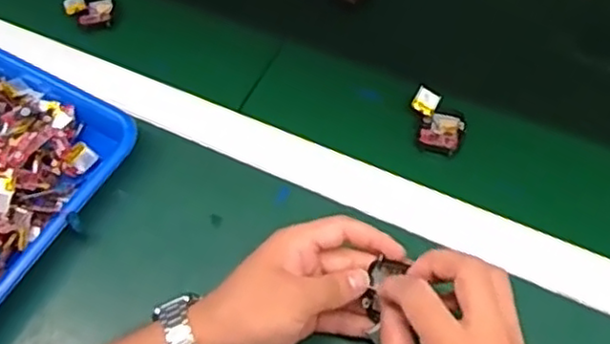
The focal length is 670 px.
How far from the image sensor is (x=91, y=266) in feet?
1.699

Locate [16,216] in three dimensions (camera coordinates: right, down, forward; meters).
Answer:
(-0.220, 0.032, 0.511)

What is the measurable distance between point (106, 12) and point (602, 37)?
798 millimetres

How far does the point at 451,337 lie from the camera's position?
375 millimetres

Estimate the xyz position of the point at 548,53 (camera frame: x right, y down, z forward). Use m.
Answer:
(0.415, -0.205, 1.140)

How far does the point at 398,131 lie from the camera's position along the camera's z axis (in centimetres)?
56.5

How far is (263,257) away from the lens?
1.455 feet

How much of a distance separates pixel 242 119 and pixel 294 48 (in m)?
0.207

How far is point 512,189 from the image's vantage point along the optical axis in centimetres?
54.7

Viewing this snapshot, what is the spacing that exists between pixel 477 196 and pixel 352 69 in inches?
6.12

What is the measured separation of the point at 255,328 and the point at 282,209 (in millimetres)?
136

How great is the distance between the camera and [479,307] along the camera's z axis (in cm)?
38.9

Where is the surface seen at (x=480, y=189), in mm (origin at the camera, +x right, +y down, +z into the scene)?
(140, 12, 548)

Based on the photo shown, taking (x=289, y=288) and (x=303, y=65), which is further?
(x=303, y=65)

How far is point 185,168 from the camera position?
542mm

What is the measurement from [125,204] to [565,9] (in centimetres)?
84.4

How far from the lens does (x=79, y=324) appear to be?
1.647ft

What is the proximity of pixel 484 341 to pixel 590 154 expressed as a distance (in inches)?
9.25

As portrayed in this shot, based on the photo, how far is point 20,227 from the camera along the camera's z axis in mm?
504
